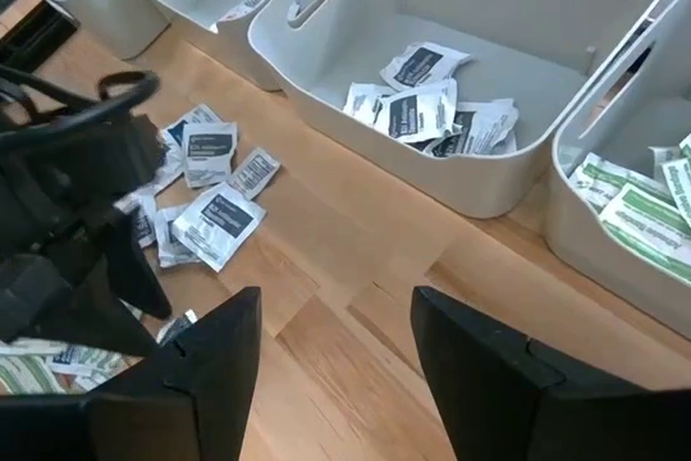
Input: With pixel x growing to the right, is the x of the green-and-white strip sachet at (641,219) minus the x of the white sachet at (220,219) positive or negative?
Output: Positive.
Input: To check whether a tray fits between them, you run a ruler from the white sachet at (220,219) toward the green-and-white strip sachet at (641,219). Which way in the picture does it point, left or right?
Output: Right.
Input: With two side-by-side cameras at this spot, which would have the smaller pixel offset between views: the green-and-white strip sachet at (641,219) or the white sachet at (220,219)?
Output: The white sachet.
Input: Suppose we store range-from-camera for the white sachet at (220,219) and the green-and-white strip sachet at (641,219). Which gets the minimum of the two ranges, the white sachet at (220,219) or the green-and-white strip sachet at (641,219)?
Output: The green-and-white strip sachet.
